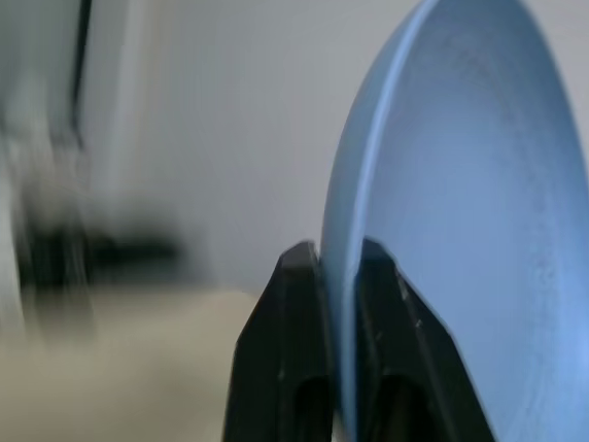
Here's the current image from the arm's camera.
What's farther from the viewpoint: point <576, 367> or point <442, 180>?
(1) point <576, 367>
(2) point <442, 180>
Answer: (1) point <576, 367>
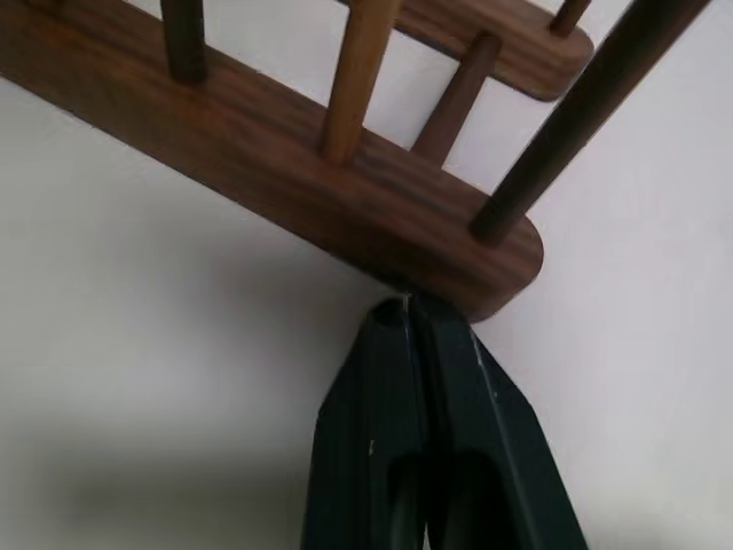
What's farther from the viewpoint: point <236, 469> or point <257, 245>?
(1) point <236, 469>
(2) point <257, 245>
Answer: (2) point <257, 245>
